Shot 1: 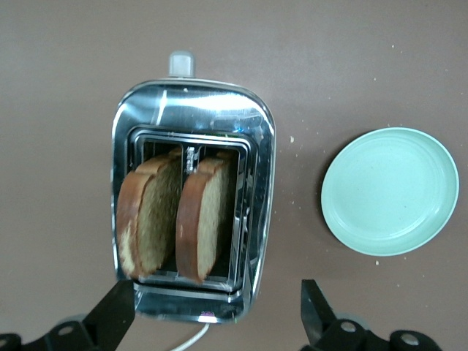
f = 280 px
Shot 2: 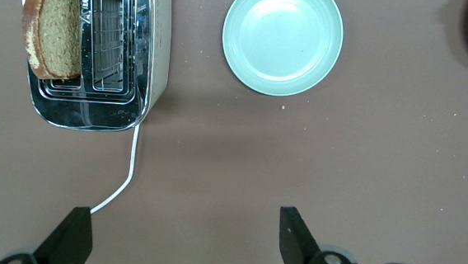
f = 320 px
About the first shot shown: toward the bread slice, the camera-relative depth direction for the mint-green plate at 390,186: closer
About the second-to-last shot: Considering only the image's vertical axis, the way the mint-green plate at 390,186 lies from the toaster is down.
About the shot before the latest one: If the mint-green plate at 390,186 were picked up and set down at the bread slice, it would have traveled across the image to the left.
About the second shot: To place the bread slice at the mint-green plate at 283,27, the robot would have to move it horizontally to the right in the image.
